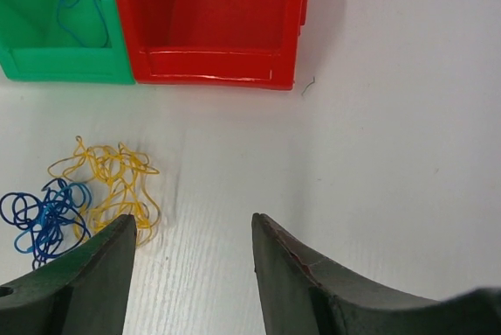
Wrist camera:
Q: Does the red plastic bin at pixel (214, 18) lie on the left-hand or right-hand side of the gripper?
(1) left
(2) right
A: (2) right
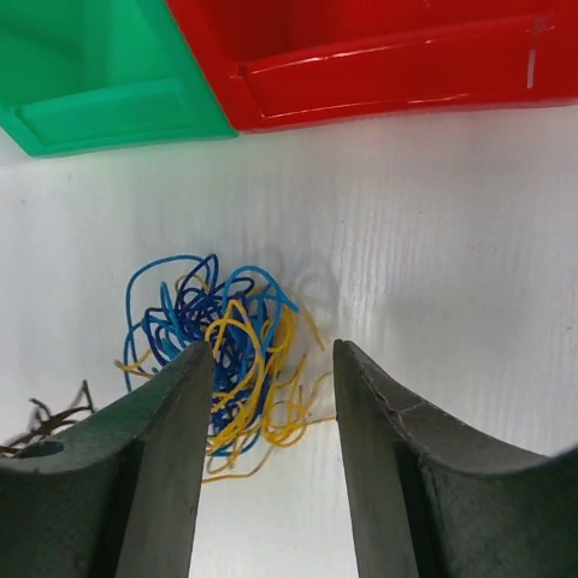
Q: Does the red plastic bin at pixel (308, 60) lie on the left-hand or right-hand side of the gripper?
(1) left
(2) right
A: (2) right
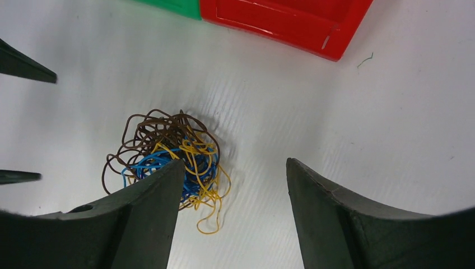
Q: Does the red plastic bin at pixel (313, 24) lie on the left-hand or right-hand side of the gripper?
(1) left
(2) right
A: (2) right
